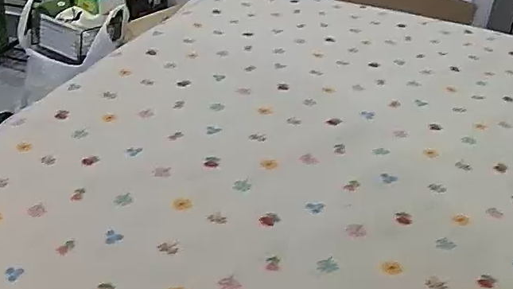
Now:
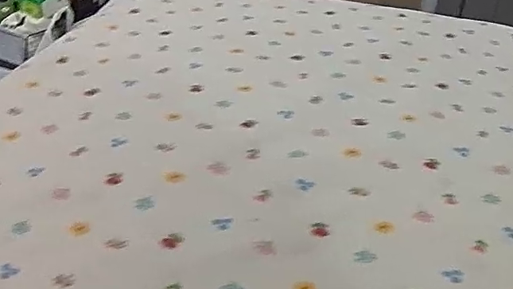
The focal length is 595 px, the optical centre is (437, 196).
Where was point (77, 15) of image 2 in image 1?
[133, 13]
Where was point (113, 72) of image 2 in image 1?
[202, 66]
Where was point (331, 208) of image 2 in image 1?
[412, 201]
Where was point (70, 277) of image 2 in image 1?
[173, 246]
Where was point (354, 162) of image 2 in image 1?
[431, 162]
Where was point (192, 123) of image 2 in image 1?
[282, 117]
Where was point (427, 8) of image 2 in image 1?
[482, 25]
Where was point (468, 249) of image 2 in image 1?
out of view
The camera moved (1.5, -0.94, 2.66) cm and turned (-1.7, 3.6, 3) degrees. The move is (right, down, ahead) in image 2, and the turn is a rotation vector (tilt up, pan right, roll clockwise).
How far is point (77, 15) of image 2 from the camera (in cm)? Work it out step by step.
Same point in image 1: (133, 13)
Lens distortion: too large to triangulate
Estimated depth ≈ 138.2 cm
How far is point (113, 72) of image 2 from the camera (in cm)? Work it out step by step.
Same point in image 1: (202, 66)
Lens distortion: too large to triangulate
Estimated depth ≈ 28.1 cm
